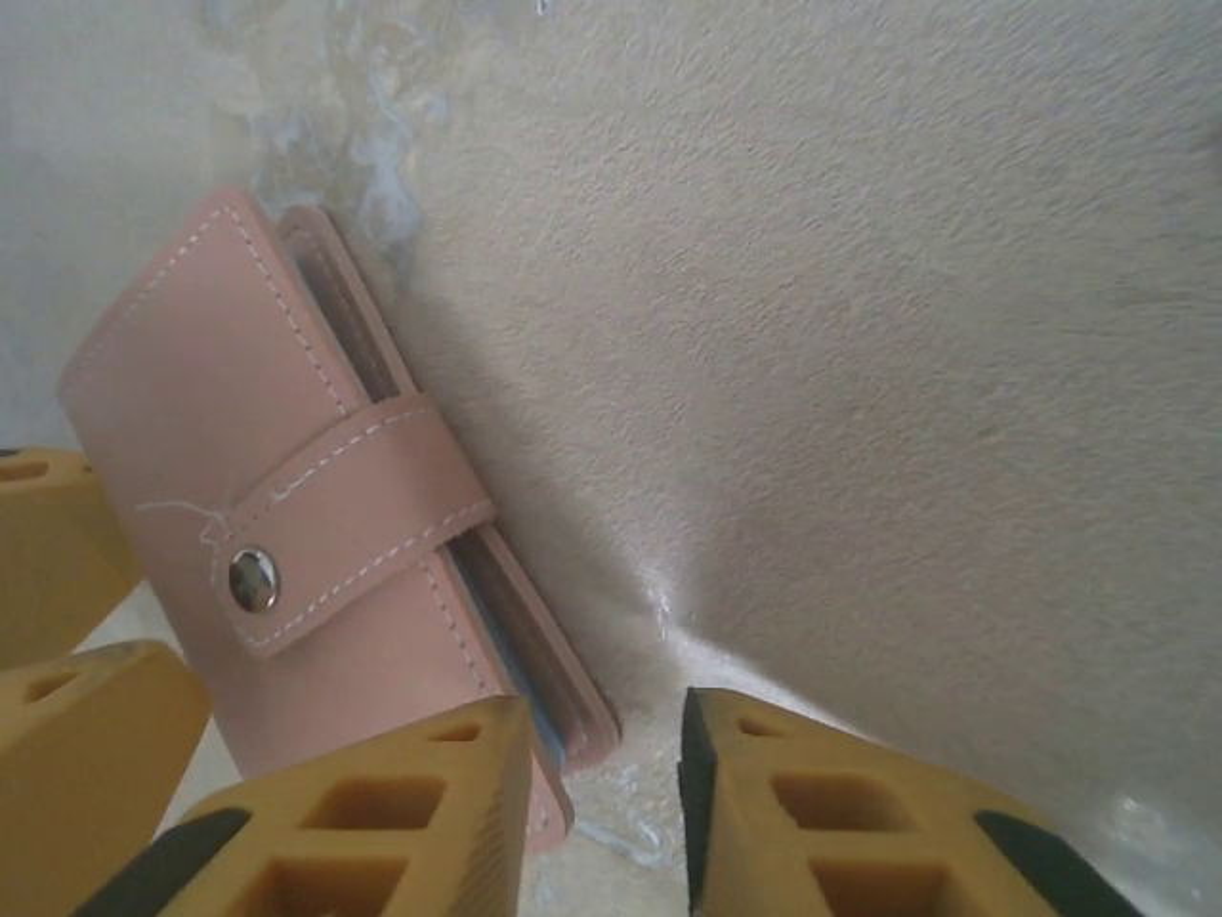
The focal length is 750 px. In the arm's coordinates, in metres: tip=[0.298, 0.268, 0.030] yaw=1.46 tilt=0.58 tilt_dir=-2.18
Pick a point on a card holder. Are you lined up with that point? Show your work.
Card holder: pixel (249, 459)
Spot straight below the gripper: (676, 663)
Offset right in the image: about -0.062 m
Offset up in the image: about 0.028 m
Image right, in the arm's axes = (cos(yaw), sin(yaw)) = (cos(1.46), sin(1.46)) = (0.111, 0.994)
Image up, in the arm's axes = (-sin(yaw), cos(yaw)) = (-0.994, 0.111)
Move = offset right * image right + offset up * image up = -0.062 * (0.111, 0.994) + 0.028 * (-0.994, 0.111) = (-0.035, -0.059) m
Target = tip + move = (0.298, 0.268) + (-0.035, -0.059) = (0.263, 0.209) m
Distance to move = sqrt((-0.035)^2 + (-0.059)^2) = 0.069 m
Lined up (within 0.02 m)? 0.069 >= 0.02, so no
